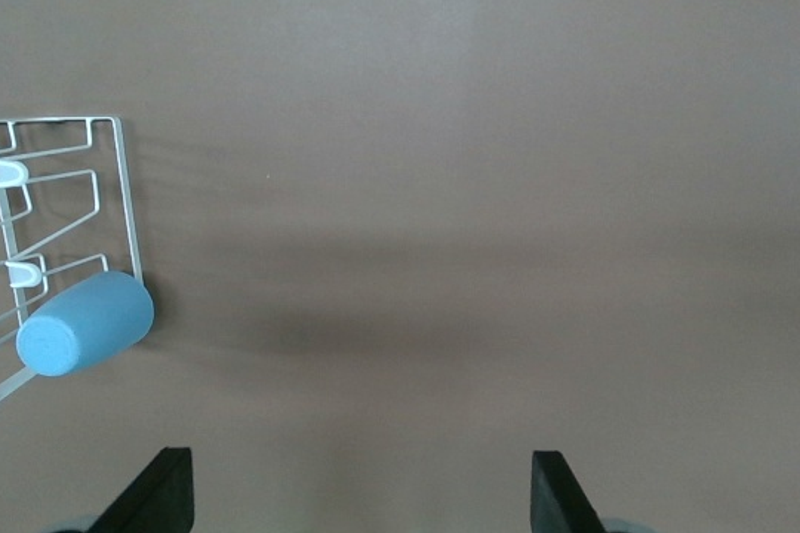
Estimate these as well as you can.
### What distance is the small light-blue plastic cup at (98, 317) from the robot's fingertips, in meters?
0.417 meters

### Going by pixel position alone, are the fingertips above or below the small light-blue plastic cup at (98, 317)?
below

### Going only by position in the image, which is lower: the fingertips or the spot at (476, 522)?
the spot at (476, 522)

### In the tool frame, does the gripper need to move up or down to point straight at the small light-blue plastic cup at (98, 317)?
down

